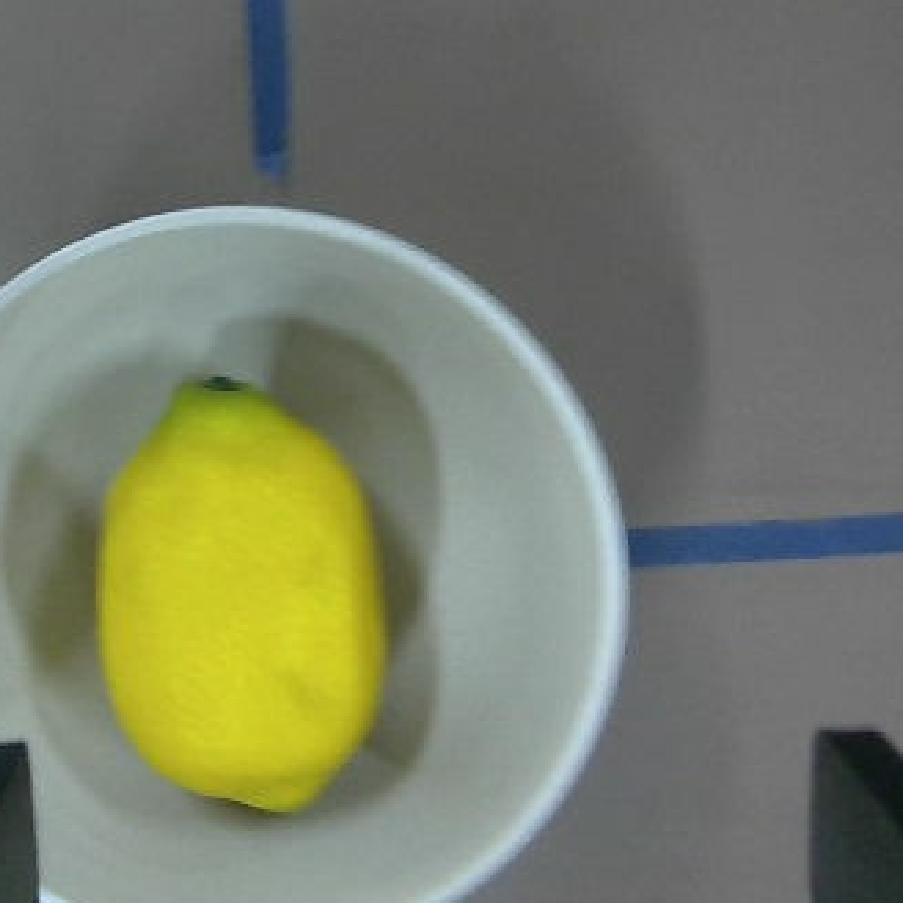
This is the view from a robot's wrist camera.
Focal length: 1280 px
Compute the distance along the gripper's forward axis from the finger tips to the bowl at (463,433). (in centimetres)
14.4 cm
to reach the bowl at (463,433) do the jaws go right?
Yes
